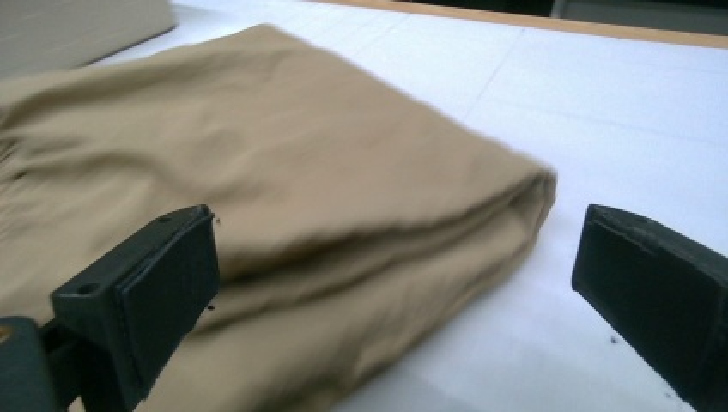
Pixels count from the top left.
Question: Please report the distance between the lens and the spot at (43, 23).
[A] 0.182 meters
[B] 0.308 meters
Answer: B

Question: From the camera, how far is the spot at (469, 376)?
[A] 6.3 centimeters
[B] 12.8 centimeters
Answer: B

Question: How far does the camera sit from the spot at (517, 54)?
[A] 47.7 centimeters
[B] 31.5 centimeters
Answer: B

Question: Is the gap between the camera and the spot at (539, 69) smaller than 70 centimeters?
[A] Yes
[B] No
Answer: A

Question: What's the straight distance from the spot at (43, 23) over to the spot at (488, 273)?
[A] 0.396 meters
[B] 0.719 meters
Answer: A

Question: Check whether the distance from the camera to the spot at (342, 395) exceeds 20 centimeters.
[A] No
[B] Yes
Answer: A

